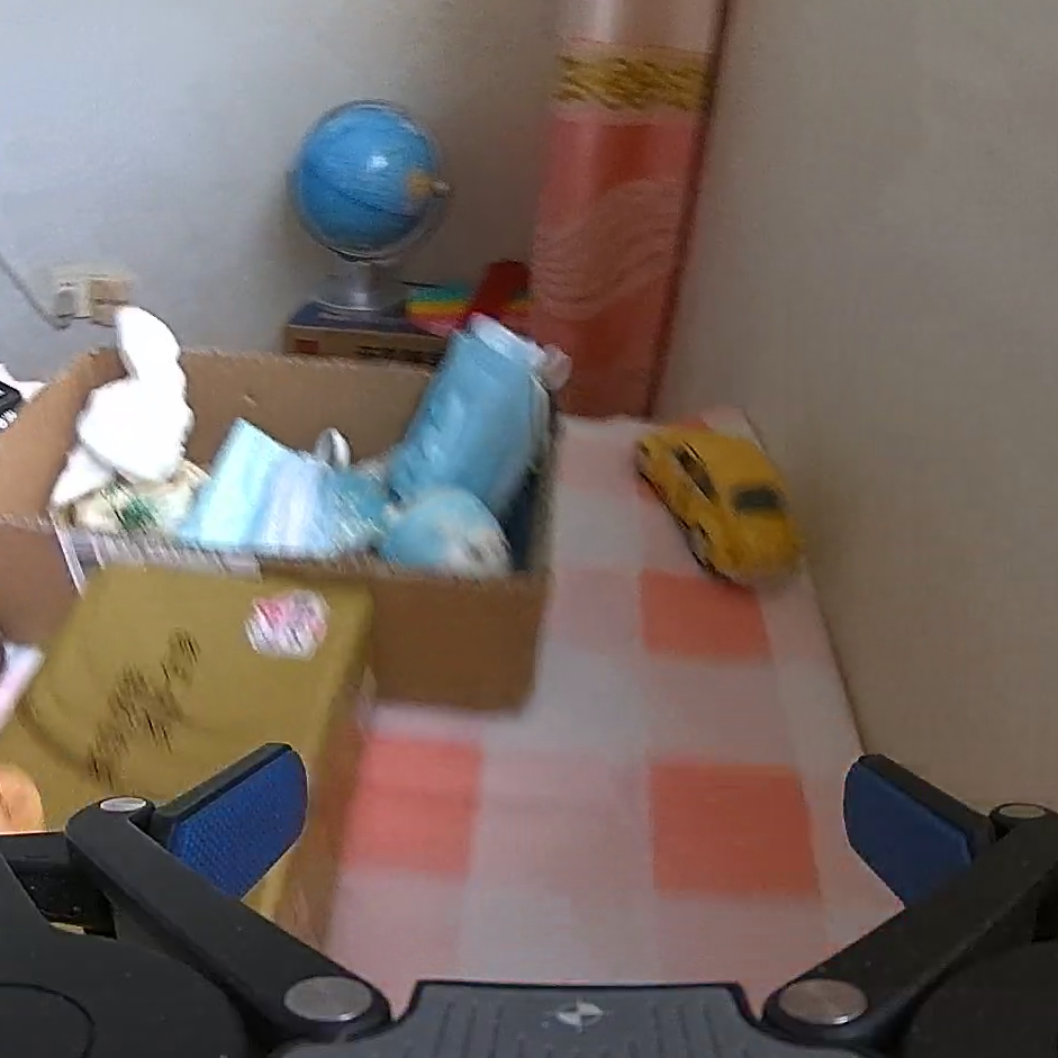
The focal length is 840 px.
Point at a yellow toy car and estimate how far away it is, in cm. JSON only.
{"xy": [716, 485], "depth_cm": 37.4}
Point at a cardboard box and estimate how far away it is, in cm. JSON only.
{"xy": [448, 642], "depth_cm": 26.6}
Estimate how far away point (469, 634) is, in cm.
26.5
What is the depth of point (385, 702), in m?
0.282
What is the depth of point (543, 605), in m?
0.260
